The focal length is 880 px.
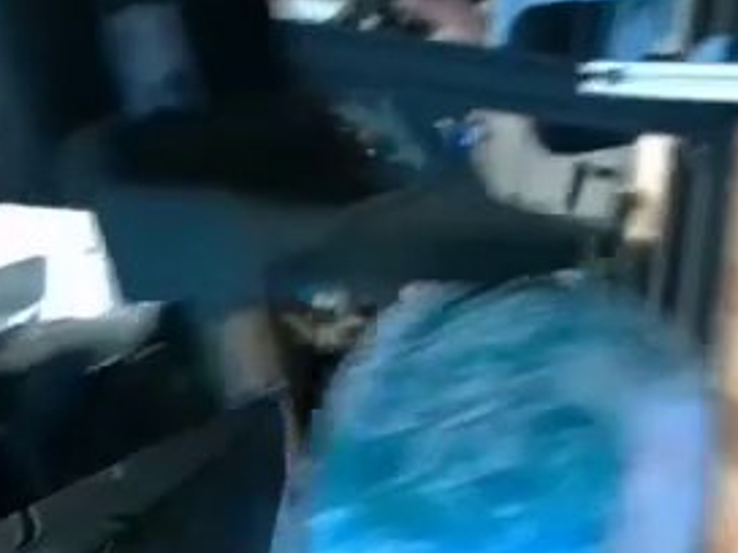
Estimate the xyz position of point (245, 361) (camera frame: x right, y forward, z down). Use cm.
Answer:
(-2.2, 17.2, 1.6)

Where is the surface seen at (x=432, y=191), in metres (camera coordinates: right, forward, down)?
(0.011, 0.144, -0.014)

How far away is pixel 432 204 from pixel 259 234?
0.03 metres

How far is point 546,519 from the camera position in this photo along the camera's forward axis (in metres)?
0.10

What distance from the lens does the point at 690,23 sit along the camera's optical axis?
59.6 cm

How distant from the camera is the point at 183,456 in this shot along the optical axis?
0.09 meters

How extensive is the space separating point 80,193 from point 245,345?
0.04 m

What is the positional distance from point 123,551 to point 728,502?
21.84 inches

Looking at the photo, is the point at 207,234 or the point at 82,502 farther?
the point at 207,234

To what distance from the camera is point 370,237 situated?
0.13 m

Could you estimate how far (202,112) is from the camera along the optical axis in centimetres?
16.4

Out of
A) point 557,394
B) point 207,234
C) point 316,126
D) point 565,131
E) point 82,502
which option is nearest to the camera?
point 82,502

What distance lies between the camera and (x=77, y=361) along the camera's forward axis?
0.18m

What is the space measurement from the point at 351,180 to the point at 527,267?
0.06 m

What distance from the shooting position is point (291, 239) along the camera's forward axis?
0.14 m

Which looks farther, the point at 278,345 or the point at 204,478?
the point at 278,345

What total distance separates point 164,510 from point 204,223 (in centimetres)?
7.4

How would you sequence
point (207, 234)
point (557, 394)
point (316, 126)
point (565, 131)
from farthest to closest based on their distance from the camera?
point (565, 131)
point (316, 126)
point (207, 234)
point (557, 394)

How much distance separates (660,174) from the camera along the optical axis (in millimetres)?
694

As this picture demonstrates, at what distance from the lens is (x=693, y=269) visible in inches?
23.73

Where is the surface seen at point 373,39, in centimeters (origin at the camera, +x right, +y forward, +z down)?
(0.5, 55.1, -14.5)

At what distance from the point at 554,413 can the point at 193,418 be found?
93mm
